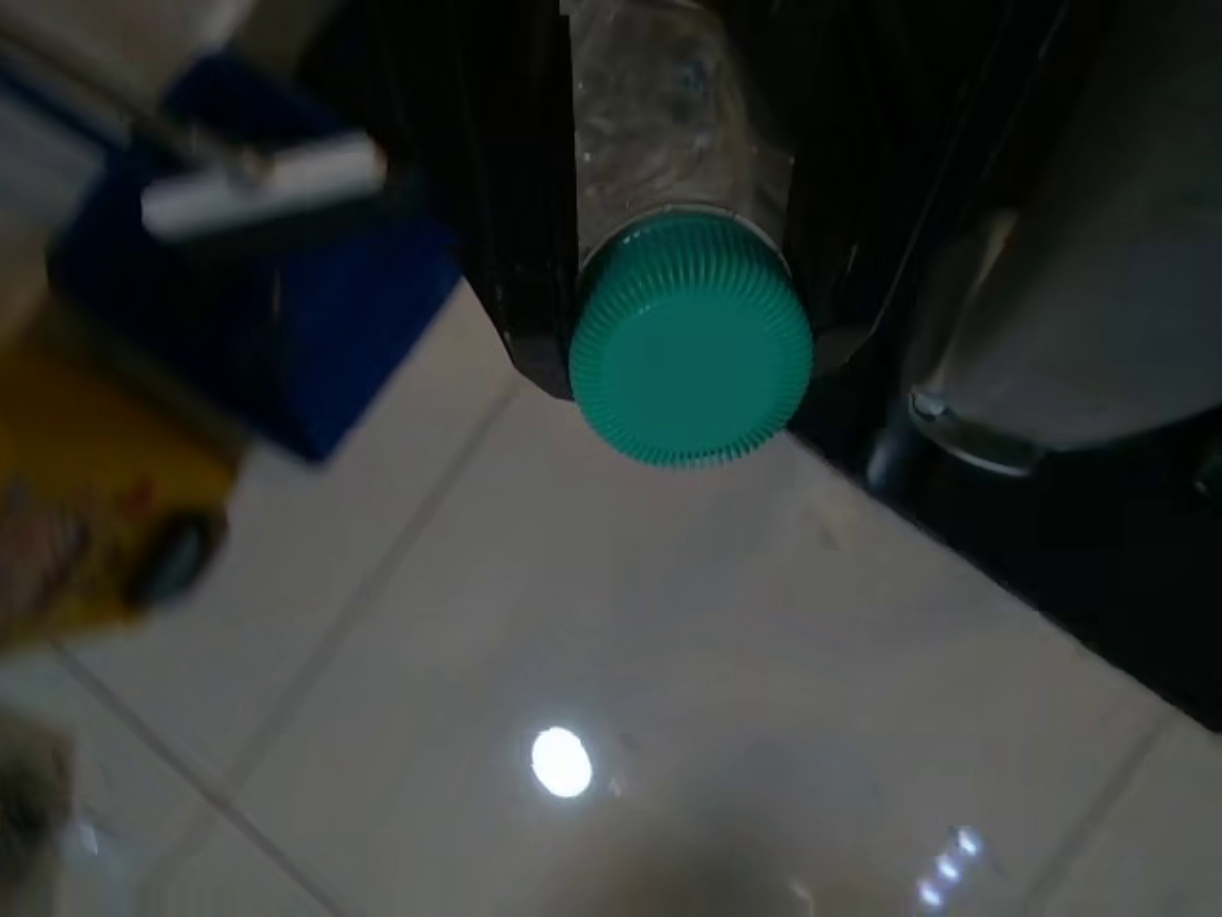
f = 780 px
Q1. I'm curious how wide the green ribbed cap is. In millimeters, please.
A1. 25 millimetres

